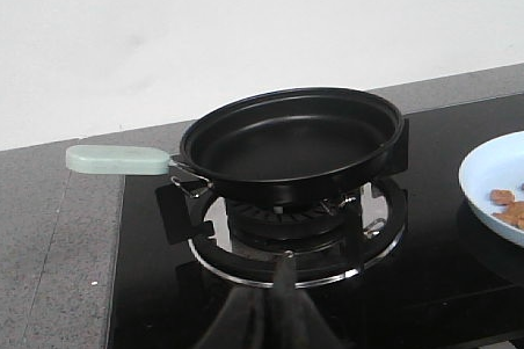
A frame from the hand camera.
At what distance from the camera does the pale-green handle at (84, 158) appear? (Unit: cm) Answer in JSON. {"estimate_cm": 34.5}
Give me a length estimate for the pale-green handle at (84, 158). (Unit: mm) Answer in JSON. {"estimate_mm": 61}
